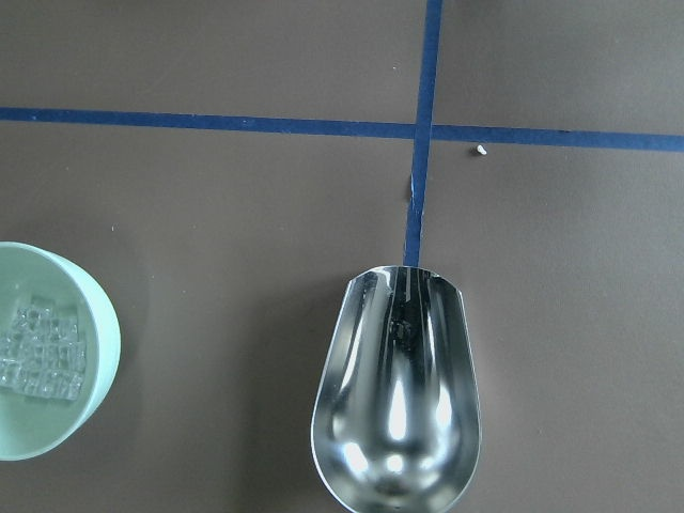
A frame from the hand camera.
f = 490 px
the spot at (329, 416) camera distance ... 29.7 cm
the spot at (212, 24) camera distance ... 34.8 cm
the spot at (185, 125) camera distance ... 35.0 cm
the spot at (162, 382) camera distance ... 34.9 cm
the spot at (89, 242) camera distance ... 36.0 cm
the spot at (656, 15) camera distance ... 30.5 cm
